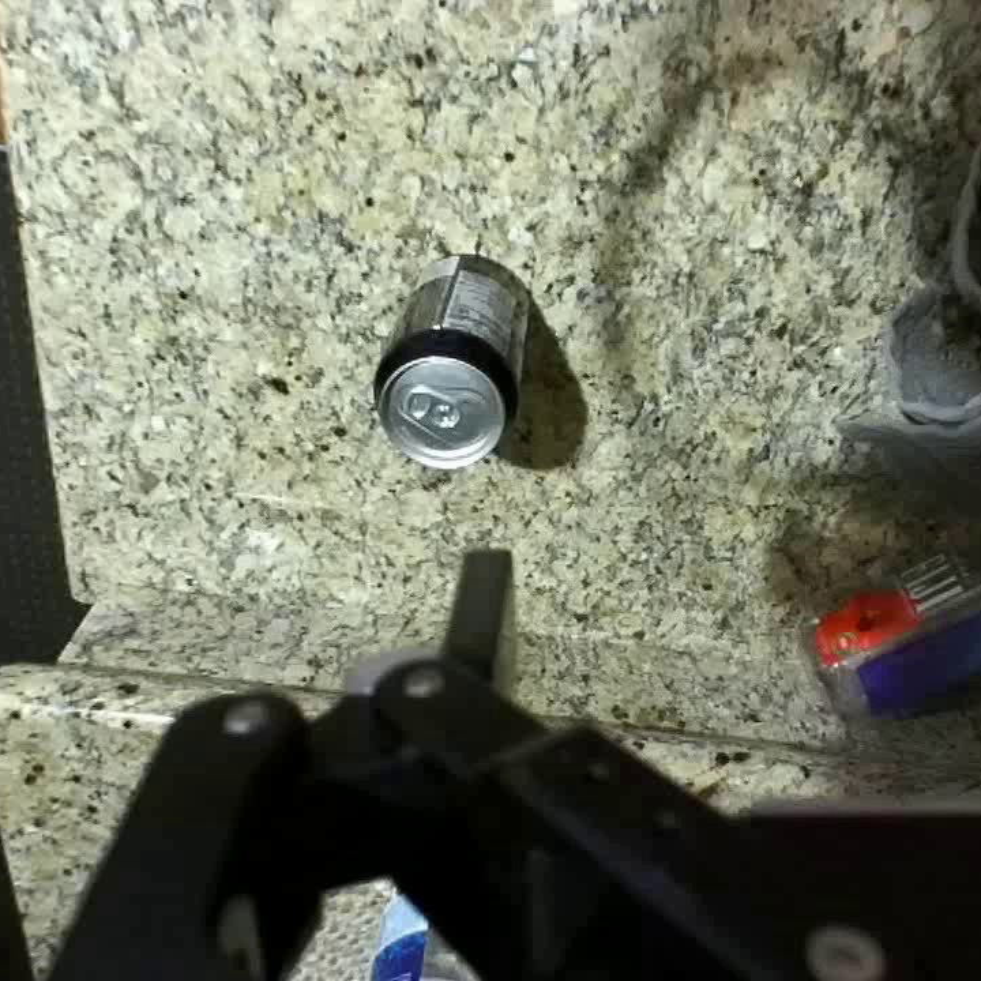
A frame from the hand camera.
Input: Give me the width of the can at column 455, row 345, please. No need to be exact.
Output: 6 centimeters
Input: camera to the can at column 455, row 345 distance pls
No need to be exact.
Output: 43 centimeters
